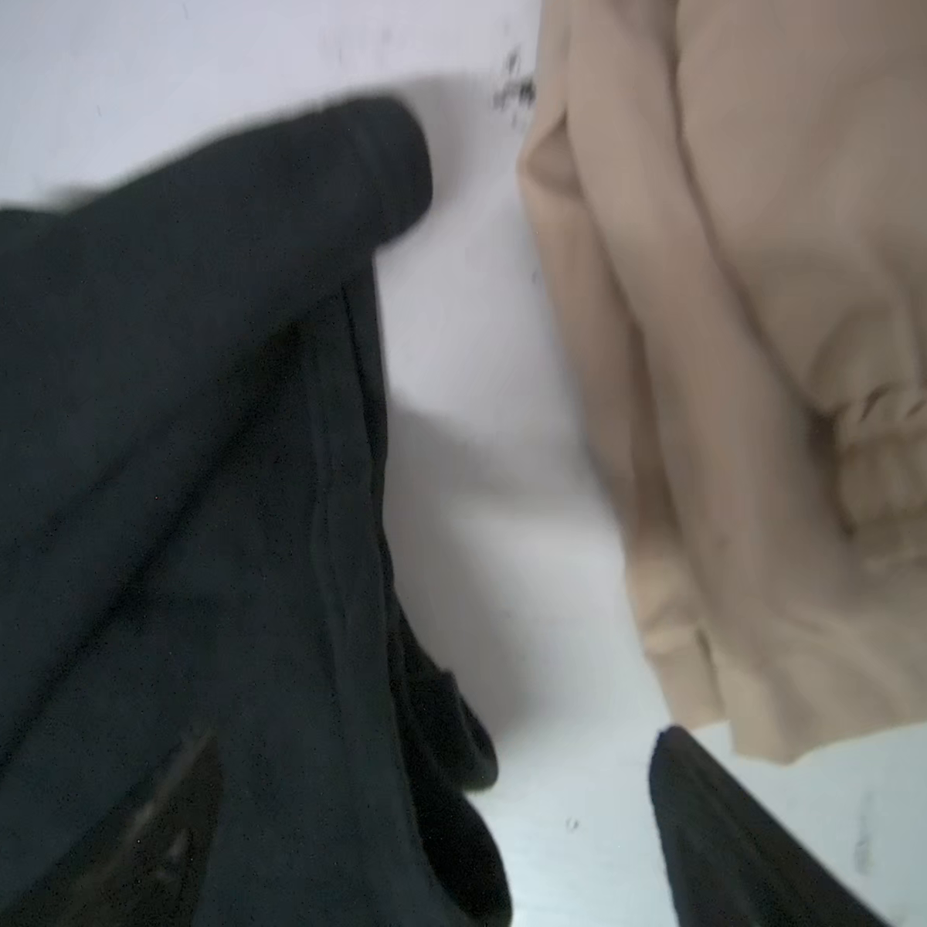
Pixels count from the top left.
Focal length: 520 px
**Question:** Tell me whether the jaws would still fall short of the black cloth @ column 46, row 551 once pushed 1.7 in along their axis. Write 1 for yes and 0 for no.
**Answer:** 1

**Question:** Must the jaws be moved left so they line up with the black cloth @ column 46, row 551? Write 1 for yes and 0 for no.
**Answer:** 1

